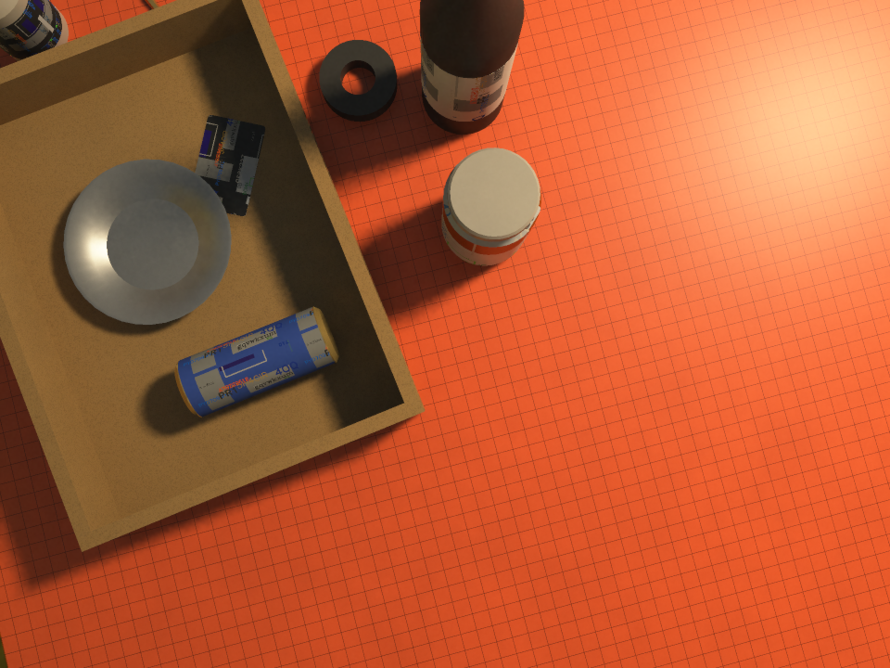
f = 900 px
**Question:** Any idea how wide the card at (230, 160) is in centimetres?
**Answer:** 5.3

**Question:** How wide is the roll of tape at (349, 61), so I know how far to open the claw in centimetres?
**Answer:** 7.0

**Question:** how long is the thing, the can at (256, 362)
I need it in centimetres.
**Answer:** 13.6

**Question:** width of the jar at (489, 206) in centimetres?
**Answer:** 7.5

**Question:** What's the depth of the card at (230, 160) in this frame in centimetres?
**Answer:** 82.5

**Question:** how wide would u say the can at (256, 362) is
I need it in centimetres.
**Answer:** 5.2

